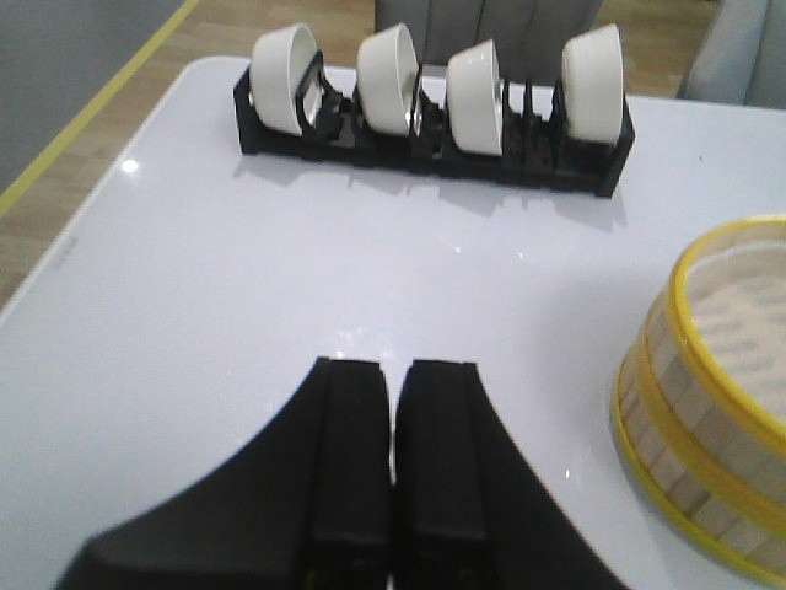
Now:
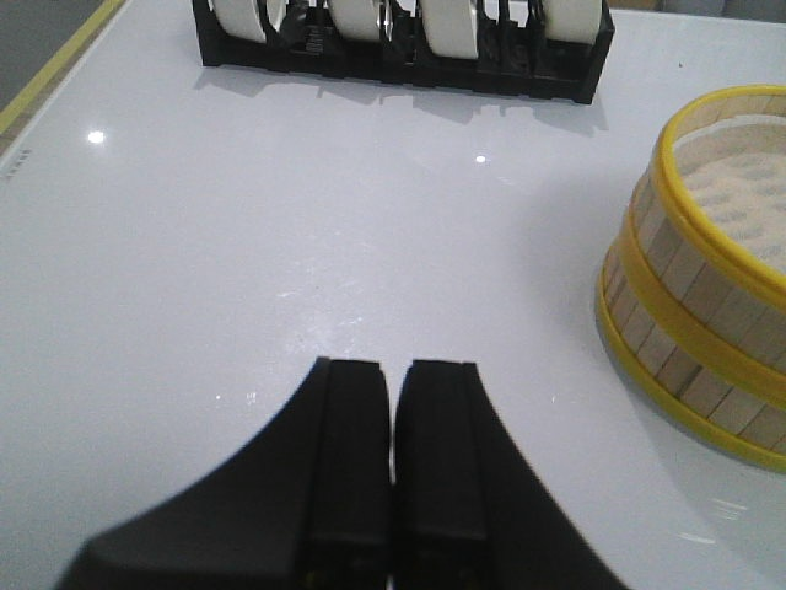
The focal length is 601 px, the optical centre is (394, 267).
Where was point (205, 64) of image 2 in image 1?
[244, 152]
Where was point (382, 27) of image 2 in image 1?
[411, 121]
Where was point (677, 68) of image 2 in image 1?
[696, 160]
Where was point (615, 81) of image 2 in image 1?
[635, 174]
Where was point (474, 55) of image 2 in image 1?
[498, 152]
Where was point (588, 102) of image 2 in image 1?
[609, 197]
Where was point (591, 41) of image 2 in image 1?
[612, 142]
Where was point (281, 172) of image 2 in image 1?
[312, 265]
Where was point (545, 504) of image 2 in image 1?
on the gripper
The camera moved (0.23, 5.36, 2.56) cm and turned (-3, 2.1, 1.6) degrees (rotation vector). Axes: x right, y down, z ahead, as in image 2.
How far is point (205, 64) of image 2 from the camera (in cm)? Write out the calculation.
Same point in image 1: (244, 152)
Lens distortion: small
With the camera's turn undone = (244, 152) rotated by (3, -2.1, -1.6) degrees = (215, 122)
Parallax in y = 122 - 64 = 58 px
Pixels from centre = 122 - 267 = -145 px
Depth = (focal length × move down - pixels from centre × move ahead) / parallax = (601 × 5.36 - (-145) × 2.56) / 58 = (3221.36 - (-371.2)) / 58 = 3592.56 / 58 = 61.9 cm
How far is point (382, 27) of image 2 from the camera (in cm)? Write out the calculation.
Same point in image 1: (411, 121)
Lens distortion: small
With the camera's turn undone = (411, 121) rotated by (3, -2.1, -1.6) degrees = (384, 87)
Parallax in y = 87 - 27 = 60 px
Pixels from centre = 87 - 267 = -180 px
Depth = (focal length × move down - pixels from centre × move ahead) / parallax = (601 × 5.36 - (-180) × 2.56) / 60 = (3221.36 - (-460.8)) / 60 = 3682.16 / 60 = 61.4 cm
